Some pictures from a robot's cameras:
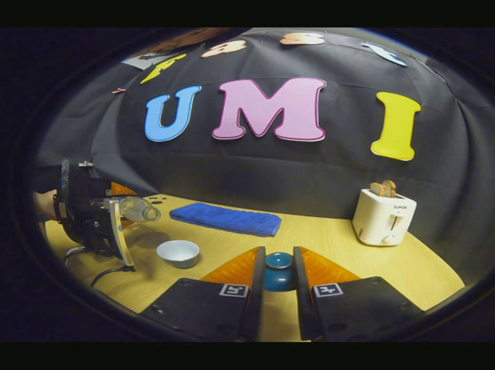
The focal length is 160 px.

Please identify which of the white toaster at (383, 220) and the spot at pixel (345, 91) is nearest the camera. the white toaster at (383, 220)
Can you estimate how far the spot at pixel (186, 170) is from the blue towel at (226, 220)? approximately 33.6 centimetres
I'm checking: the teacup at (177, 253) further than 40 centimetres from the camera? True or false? false
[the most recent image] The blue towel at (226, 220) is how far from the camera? approximately 46.6 centimetres
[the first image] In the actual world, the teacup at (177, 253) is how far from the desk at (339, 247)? approximately 37.2 centimetres
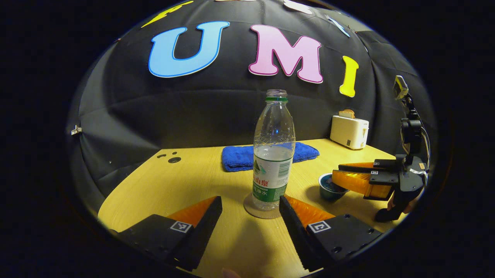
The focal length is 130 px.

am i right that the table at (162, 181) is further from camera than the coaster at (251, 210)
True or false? true
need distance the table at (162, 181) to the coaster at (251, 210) approximately 26.8 centimetres
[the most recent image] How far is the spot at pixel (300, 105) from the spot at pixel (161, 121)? approximately 60.0 centimetres
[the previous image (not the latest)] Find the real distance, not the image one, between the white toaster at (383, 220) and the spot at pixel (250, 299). approximately 37.5 centimetres
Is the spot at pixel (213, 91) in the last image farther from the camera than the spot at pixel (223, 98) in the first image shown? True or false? false
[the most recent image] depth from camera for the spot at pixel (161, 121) approximately 41.4 centimetres
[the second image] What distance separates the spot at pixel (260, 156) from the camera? approximately 17.2 centimetres
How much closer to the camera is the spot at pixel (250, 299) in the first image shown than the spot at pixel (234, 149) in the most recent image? 40.3 centimetres
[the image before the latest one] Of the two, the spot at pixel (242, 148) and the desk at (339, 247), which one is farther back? the spot at pixel (242, 148)
